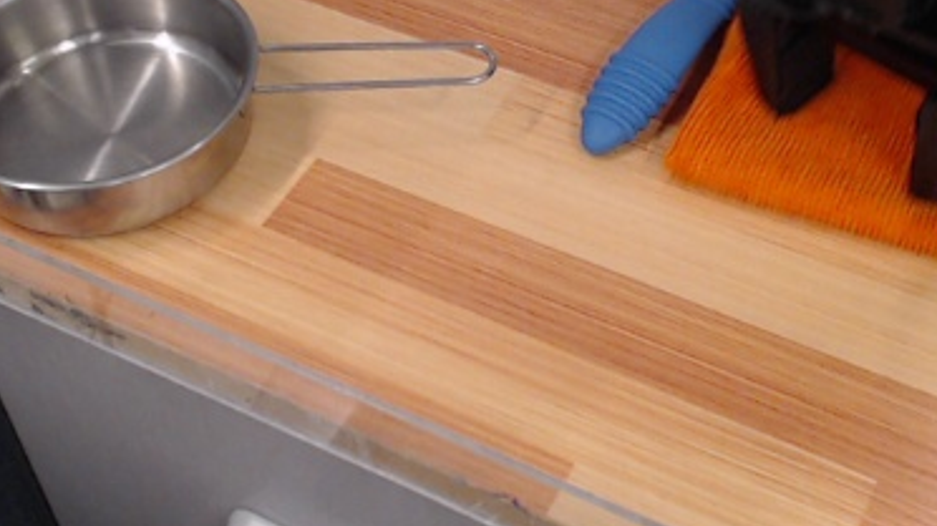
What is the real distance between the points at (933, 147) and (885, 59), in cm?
2.8
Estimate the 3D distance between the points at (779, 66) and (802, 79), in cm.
1.9
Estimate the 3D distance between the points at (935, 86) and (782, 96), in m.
0.06
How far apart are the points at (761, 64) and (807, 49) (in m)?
0.01
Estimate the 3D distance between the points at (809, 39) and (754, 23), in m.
0.02
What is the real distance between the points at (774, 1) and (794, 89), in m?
0.04
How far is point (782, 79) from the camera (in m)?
0.46
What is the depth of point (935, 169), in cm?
42.8
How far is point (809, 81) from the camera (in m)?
0.47
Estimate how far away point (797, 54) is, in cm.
45.9
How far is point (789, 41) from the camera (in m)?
0.45
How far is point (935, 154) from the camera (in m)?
0.42
